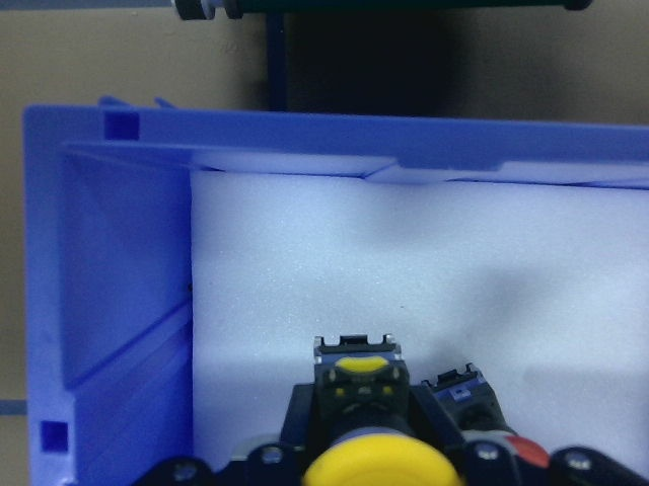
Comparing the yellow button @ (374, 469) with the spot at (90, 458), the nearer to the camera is the yellow button @ (374, 469).
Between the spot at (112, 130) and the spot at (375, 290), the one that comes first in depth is the spot at (112, 130).
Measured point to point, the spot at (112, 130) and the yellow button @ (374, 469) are 115 mm apart.
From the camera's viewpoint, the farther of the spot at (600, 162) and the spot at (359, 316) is the spot at (359, 316).
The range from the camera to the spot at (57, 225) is 140 mm.
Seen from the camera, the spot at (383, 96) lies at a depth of 270 mm.
